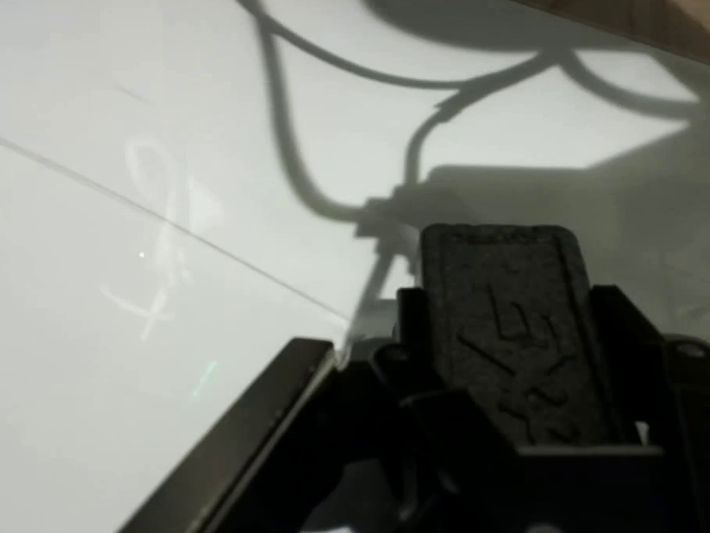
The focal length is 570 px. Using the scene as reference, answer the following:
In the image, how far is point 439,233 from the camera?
6.84 inches

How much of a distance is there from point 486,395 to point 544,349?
21 millimetres

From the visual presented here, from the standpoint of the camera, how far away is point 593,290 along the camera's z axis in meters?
0.159

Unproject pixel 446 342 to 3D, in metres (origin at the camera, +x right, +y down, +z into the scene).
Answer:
(0.024, 0.020, 0.150)

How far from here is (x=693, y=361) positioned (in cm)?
11.5

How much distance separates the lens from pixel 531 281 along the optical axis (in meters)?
0.161

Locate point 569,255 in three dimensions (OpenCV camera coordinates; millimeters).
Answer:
(64, -3, 165)

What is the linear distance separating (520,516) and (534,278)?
100 millimetres

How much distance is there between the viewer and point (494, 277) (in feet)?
0.532

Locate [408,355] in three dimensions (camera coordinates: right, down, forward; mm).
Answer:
(12, 19, 122)

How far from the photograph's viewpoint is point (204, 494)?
0.284 feet

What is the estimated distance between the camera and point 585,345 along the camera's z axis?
147 millimetres

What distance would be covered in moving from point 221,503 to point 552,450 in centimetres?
5.4

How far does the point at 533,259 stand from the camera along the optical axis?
6.52 inches

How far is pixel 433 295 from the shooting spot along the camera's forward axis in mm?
158

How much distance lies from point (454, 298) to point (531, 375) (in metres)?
0.030
